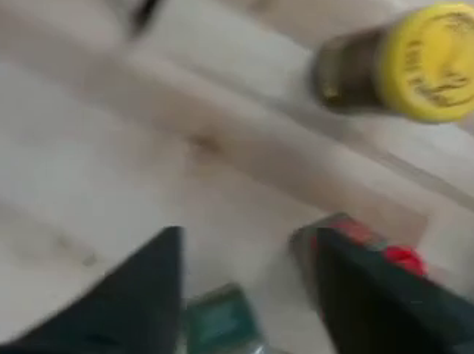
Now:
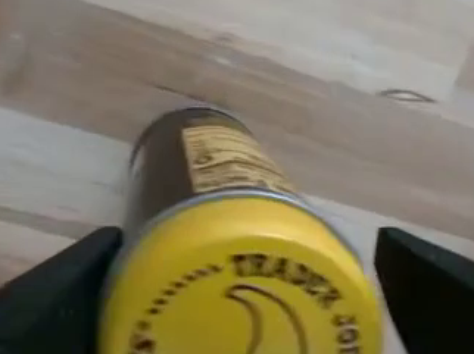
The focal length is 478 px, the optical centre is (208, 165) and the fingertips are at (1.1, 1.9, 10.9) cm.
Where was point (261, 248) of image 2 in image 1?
[461, 13]
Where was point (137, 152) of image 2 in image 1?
[319, 54]
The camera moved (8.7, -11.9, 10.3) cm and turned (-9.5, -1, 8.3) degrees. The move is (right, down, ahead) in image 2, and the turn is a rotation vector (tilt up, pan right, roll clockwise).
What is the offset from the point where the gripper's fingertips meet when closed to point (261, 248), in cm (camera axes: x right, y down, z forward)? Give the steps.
In image 1: (461, 13)
Lens distortion: small
With the camera's turn undone = (461, 13) rotated by (9.5, 1, -8.3) degrees = (459, -122)
Parallax in y = -122 - 248 = -370 px
Pixels from centre = -122 - 165 = -287 px
Depth = (focal length * move down - pixels from centre * move ahead) / parallax = (478 * (-11.9) - (-287) * 10.3) / (-370) = (-5688.2 - (-2956.1)) / (-370) = -2732.1 / (-370) = 7.4 cm
Right of the camera = (x - centre x) * depth / focal length = (261 - 208) * 7.4 / 478 = 0.8 cm
Down from the camera = (y - centre y) * depth / focal length = (248 - 165) * 7.4 / 478 = 1.3 cm
Offset = (right, down, depth) - fingertips = (0.8, 1.3, 7.4) - (1.1, 1.9, 10.9) = (-0.3, -0.6, -3.5) cm
Would the fingertips close on that exact spot? maybe
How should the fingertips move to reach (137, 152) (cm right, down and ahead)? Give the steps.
In image 1: (319, 54)
Lens distortion: small
With the camera's turn undone = (319, 54) rotated by (9.5, 1, -8.3) degrees = (310, -51)
Parallax in y = -51 - 152 = -203 px
Pixels from centre = -51 - 165 = -216 px
Depth = (focal length * move down - pixels from centre * move ahead) / parallax = (478 * (-11.9) - (-216) * 10.3) / (-203) = (-5688.2 - (-2224.8)) / (-203) = -3463.4 / (-203) = 17.1 cm
Right of the camera = (x - centre x) * depth / focal length = (137 - 208) * 17.1 / 478 = -2.5 cm
Down from the camera = (y - centre y) * depth / focal length = (152 - 165) * 17.1 / 478 = -0.5 cm
Offset = (right, down, depth) - fingertips = (-2.5, -0.5, 17.1) - (1.1, 1.9, 10.9) = (-3.6, -2.4, 6.2) cm
Would the fingertips close on that exact spot? no
